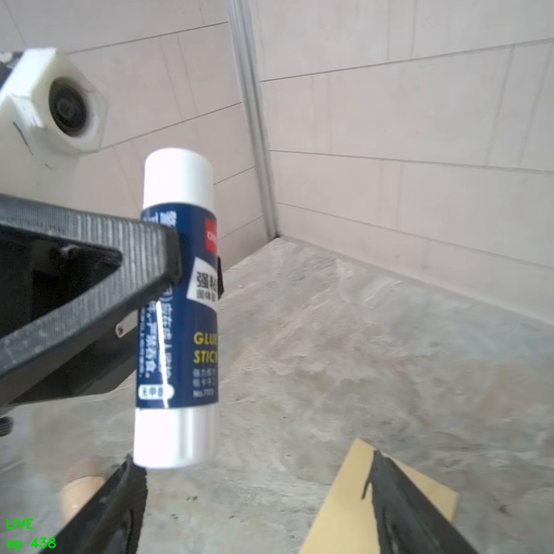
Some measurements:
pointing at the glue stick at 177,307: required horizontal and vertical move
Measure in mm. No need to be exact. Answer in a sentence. Getting the TCP in line with the glue stick at 177,307 takes 22 mm to the left and 44 mm up.
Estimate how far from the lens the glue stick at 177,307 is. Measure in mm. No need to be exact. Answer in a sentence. The z-distance from the camera to the glue stick at 177,307 is 91 mm.
